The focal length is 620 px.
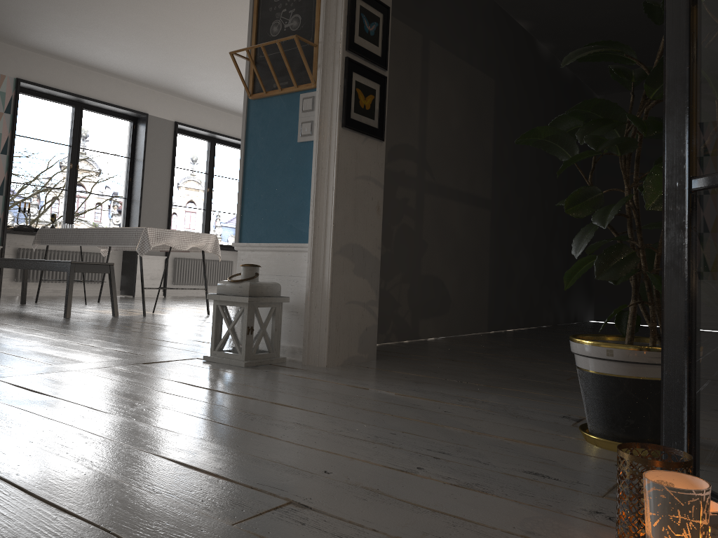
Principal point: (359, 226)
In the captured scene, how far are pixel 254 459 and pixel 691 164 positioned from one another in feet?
3.78

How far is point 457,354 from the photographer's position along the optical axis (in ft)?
12.3

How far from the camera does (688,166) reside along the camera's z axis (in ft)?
4.09

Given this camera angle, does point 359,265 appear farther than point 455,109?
No

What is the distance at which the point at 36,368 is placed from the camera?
2559 millimetres

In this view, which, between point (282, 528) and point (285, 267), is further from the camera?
point (285, 267)

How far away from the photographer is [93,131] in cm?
4131

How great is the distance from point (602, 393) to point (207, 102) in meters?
8.72

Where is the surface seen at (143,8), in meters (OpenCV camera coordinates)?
(-2.15, -2.17, 6.18)

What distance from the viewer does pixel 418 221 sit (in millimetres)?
4530

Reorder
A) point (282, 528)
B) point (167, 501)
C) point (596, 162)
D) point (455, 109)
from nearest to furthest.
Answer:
point (282, 528) → point (167, 501) → point (596, 162) → point (455, 109)

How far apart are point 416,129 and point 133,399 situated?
9.86 feet

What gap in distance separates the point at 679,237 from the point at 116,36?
698 centimetres

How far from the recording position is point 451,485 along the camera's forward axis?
135 centimetres

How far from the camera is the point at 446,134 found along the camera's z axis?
4890 millimetres

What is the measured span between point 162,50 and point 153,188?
2344 mm

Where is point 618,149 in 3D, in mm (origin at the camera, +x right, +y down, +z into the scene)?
(728, -217, 1744)

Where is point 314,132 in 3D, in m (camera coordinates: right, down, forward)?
(-0.22, -0.48, 3.12)

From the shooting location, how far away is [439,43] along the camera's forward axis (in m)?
4.80

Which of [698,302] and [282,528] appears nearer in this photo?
[282,528]

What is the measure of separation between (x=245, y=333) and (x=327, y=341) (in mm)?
392

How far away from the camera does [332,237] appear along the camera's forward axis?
3.02m

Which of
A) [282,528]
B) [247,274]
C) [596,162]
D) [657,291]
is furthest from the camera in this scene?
[247,274]
